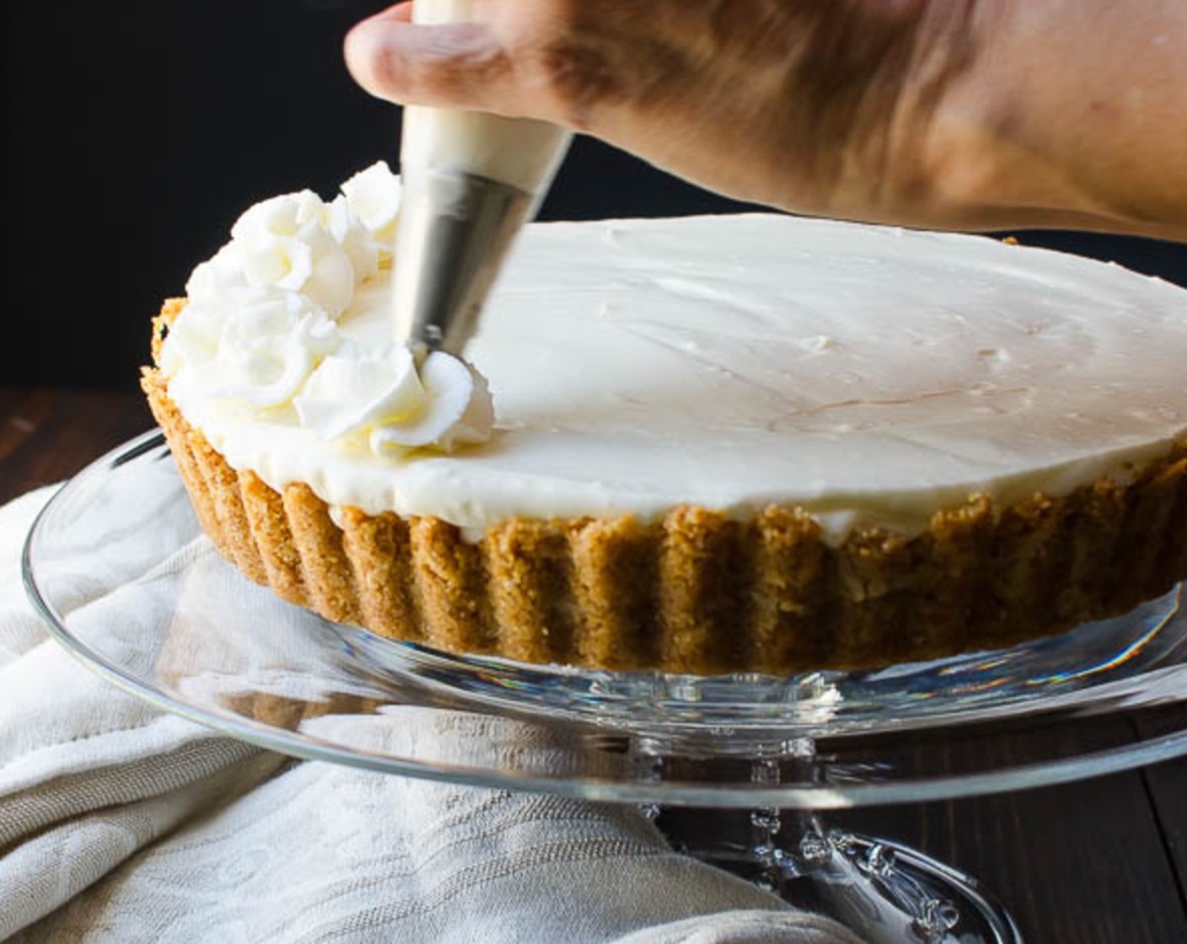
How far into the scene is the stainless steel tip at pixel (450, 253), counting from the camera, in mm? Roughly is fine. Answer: From the viewpoint of this photo, the stainless steel tip at pixel (450, 253) is 670 mm away.
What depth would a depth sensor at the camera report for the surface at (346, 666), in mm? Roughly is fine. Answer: The z-distance from the camera to the surface at (346, 666) is 710 mm.
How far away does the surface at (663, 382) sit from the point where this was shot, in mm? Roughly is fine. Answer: The surface at (663, 382) has a depth from the camera of 720 mm.
